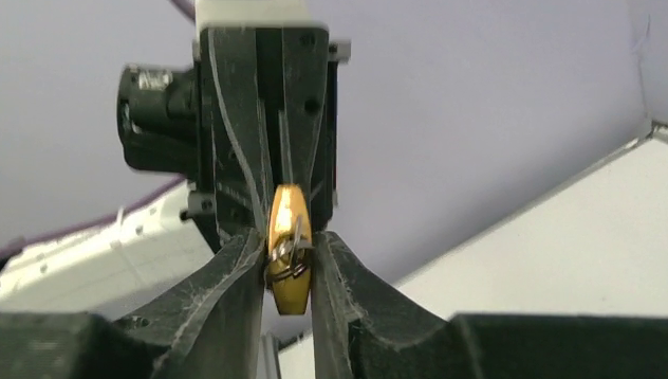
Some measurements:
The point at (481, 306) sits 66.3 cm from the camera.
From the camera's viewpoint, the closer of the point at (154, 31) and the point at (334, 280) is the point at (334, 280).
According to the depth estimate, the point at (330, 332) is 8.9 cm from the camera.
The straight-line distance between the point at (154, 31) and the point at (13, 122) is 22.2 cm.
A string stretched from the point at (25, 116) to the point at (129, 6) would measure 20.0 cm.
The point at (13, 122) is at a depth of 55.1 cm.
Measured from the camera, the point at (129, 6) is 52.4 cm away.
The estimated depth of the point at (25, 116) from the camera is 55.2 cm.
